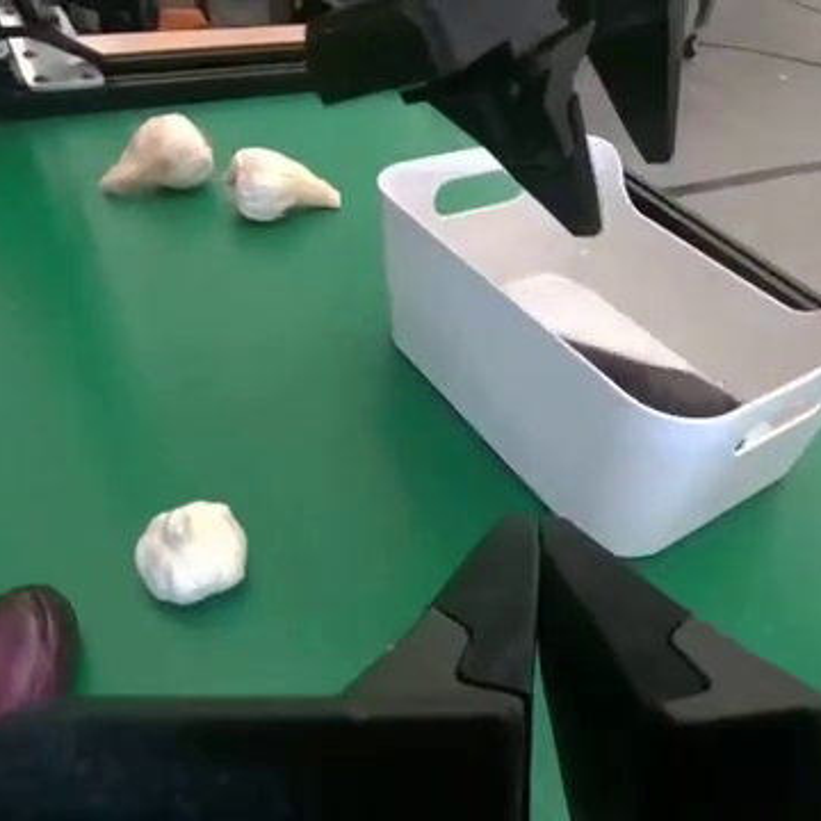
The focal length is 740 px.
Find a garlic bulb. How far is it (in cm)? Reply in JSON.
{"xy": [165, 160], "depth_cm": 43.7}
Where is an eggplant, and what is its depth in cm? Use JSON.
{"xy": [28, 639], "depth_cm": 21.2}
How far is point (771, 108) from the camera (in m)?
3.17
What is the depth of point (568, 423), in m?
0.26
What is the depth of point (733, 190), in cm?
254.4
